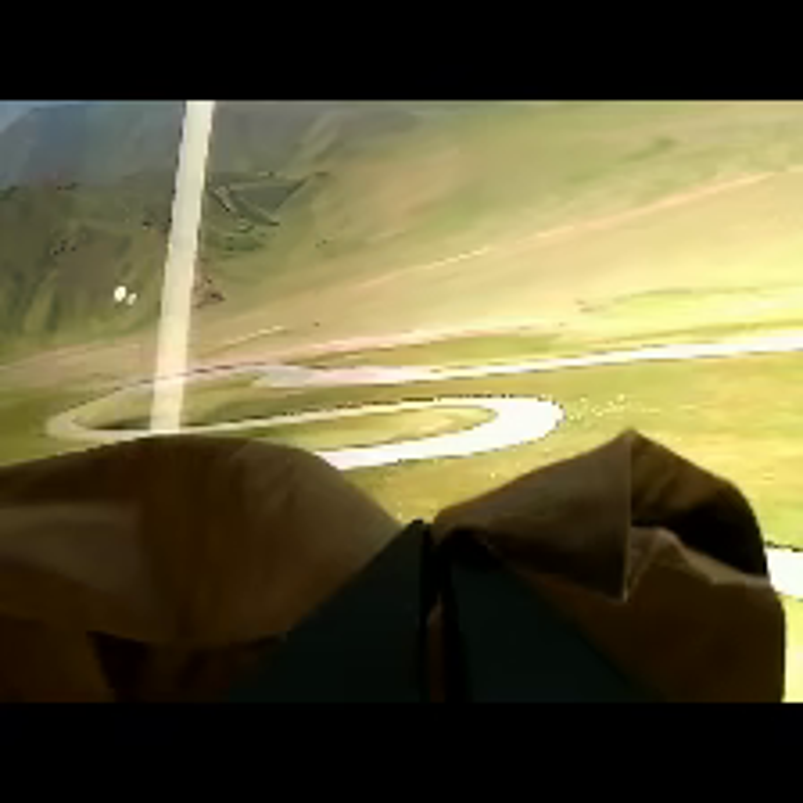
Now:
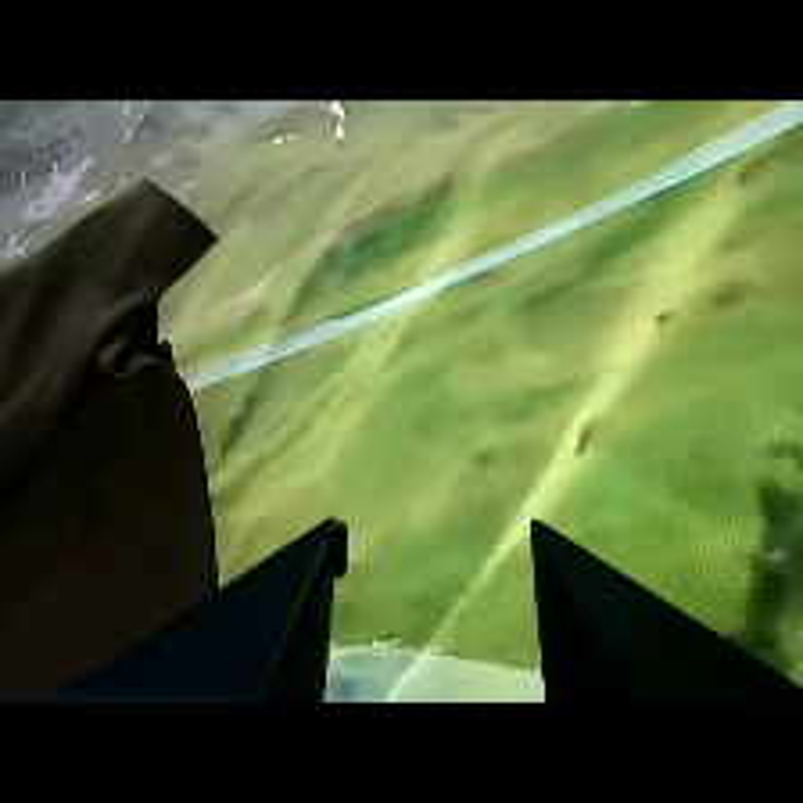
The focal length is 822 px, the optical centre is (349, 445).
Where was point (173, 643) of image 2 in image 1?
on the gripper
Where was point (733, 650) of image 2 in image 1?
on the gripper
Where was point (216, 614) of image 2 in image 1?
on the gripper
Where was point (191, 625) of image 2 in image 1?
on the gripper
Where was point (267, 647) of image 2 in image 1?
on the gripper
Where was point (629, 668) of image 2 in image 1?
on the gripper
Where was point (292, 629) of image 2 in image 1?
on the gripper
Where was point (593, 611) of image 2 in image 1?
on the gripper
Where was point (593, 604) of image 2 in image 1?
on the gripper
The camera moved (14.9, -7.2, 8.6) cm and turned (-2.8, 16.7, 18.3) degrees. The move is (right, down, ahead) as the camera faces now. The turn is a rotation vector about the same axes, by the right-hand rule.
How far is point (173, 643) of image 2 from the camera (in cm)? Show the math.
Same point in image 1: it moves with the camera, so can't triangulate
Estimated depth ≈ 11.2 cm
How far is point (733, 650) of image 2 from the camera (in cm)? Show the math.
Same point in image 1: it moves with the camera, so can't triangulate
Estimated depth ≈ 11.0 cm
